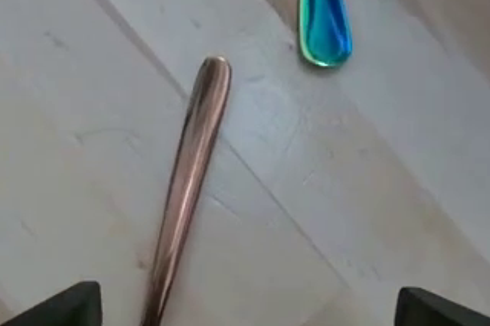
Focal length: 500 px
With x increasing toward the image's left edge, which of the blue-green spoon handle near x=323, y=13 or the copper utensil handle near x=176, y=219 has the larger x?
The copper utensil handle
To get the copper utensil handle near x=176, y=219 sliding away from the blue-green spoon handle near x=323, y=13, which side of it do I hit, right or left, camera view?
Right
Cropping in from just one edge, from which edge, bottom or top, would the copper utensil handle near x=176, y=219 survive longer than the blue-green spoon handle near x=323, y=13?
Top
